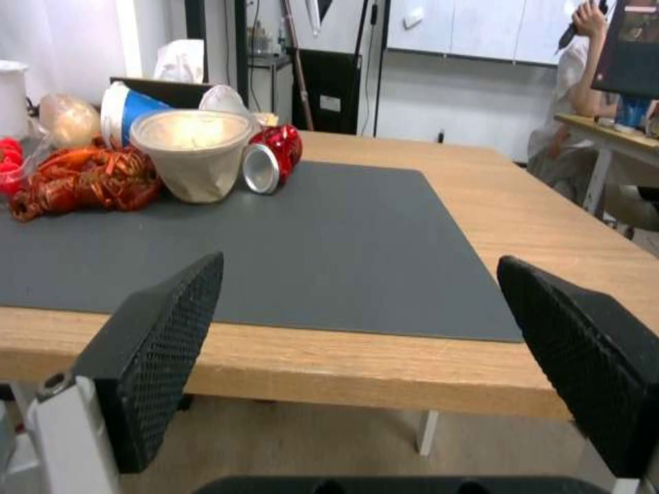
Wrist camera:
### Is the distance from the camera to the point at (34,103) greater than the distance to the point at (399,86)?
Nope

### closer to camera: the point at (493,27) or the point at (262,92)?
point at (262,92)

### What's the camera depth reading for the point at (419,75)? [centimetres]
275

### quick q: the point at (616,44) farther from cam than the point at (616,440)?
Yep

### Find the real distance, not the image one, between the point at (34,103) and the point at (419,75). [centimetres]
256

